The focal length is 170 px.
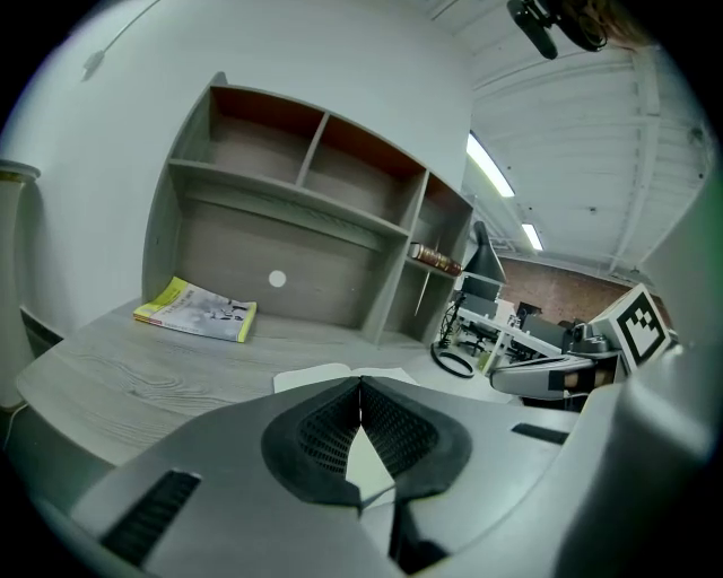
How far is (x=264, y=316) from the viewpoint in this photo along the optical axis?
17.91 inches

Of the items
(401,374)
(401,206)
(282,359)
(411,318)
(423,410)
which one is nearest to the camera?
(423,410)

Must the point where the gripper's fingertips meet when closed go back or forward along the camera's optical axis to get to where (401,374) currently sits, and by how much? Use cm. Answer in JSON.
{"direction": "forward", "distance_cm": 26.5}

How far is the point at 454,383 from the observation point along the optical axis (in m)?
0.384

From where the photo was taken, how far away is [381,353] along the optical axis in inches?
18.16

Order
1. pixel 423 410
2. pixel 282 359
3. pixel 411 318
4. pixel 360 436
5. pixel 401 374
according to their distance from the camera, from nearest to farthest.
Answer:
1. pixel 423 410
2. pixel 360 436
3. pixel 282 359
4. pixel 401 374
5. pixel 411 318

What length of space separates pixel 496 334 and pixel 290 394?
11.413 ft

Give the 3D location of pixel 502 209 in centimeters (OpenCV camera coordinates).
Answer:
(273.7, -157.1, 256.1)

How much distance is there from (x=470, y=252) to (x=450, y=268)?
4.833 meters

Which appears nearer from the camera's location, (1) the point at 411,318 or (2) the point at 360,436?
(2) the point at 360,436

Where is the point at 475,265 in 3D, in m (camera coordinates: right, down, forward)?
(0.333, -0.071, 0.441)

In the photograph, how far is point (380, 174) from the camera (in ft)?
1.654

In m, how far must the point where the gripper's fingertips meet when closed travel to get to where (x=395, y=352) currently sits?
0.417

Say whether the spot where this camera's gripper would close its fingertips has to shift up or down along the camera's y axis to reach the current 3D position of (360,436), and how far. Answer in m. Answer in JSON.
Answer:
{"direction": "down", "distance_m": 0.148}

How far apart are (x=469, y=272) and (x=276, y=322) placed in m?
0.572

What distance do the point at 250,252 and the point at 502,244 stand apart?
530.4 cm

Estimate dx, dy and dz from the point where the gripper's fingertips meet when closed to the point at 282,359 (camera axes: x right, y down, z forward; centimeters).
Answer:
(-16.2, 8.5, 19.7)

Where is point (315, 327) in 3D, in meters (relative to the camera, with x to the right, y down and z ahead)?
(-0.137, 0.115, 0.498)

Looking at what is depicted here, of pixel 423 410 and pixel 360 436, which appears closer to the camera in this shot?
pixel 423 410

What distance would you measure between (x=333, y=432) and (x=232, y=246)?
1.681ft

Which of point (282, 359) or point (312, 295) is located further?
point (312, 295)

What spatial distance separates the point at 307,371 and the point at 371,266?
39.5cm

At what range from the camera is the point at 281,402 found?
0.219 ft

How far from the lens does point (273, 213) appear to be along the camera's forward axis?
0.407 metres

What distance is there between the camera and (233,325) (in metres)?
0.321

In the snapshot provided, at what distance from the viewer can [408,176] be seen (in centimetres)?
48.9

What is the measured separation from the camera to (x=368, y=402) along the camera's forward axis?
0.095m
